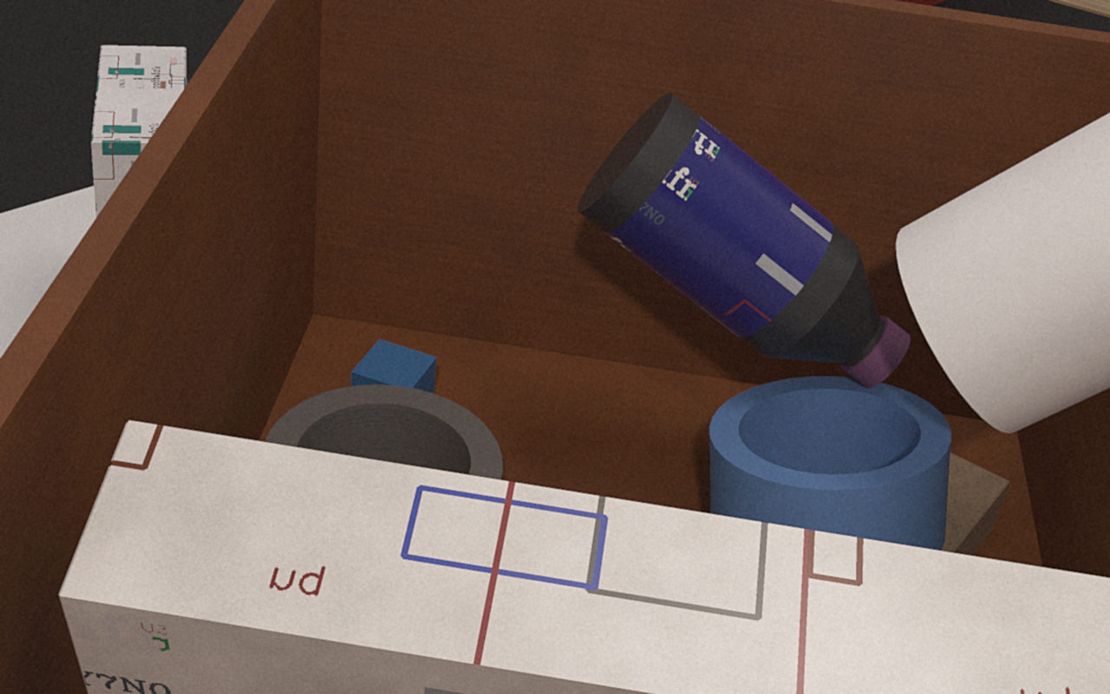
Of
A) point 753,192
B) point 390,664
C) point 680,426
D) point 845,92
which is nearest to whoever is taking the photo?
point 390,664

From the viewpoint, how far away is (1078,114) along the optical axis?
75.2 cm

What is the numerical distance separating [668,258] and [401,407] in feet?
0.48

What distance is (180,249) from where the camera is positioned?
1.923ft

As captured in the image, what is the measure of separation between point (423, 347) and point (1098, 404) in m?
0.34

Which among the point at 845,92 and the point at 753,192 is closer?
the point at 753,192

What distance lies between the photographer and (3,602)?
18.06 inches

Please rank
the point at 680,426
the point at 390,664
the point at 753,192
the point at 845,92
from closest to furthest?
the point at 390,664
the point at 753,192
the point at 845,92
the point at 680,426

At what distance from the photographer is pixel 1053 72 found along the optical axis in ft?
2.43

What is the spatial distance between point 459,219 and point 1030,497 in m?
0.32

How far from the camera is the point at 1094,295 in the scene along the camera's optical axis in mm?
569

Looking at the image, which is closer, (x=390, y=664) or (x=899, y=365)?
(x=390, y=664)

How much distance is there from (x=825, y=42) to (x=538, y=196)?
0.525ft

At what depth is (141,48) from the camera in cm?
77.5

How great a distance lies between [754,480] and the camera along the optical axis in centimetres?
65.6

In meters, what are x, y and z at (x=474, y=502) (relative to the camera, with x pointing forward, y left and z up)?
(0.453, 0.022, -0.043)

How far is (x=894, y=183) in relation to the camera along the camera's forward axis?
2.570 ft

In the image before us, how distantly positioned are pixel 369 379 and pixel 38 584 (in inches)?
11.93

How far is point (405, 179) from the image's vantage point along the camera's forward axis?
32.02 inches

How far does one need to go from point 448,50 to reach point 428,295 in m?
0.14

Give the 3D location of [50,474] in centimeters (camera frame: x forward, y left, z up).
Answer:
(48.2, 15.0, -3.8)

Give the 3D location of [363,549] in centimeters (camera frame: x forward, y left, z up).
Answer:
(44.0, 5.2, -5.5)

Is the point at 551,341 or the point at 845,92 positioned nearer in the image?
the point at 845,92
